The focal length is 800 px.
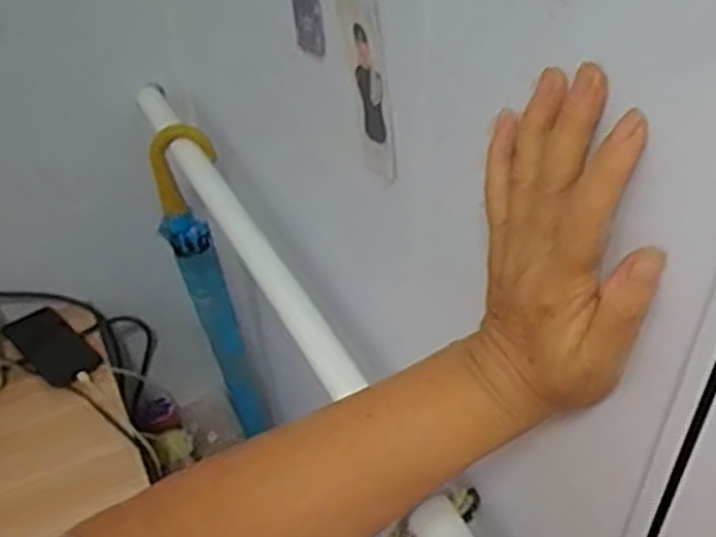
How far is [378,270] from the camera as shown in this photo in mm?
1128

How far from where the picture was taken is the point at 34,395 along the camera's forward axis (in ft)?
3.366

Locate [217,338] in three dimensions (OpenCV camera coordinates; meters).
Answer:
(-0.190, 0.095, 1.077)

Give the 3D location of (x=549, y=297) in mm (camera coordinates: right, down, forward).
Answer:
(85, 13, 358)

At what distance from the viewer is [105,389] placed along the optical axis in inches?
39.85

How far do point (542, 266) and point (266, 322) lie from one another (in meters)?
0.822

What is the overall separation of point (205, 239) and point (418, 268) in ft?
1.039

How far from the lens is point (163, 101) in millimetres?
1091

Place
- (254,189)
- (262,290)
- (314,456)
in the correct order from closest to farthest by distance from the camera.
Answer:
(314,456) → (254,189) → (262,290)

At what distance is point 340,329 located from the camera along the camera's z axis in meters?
1.178

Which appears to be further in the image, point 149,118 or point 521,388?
point 149,118

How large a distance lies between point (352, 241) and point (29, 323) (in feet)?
1.605

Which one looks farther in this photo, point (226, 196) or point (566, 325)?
point (226, 196)

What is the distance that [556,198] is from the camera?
1.149ft

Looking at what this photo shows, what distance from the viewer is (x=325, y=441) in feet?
1.250

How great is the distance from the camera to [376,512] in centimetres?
38.2

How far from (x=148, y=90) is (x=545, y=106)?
31.99 inches

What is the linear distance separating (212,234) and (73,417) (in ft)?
0.949

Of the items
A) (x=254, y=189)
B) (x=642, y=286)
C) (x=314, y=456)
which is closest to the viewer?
(x=642, y=286)

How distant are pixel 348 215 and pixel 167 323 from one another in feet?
1.240

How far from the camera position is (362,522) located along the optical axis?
14.96 inches

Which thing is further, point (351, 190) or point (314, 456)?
point (351, 190)

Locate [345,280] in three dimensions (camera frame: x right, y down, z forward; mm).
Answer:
(-17, 17, 1128)
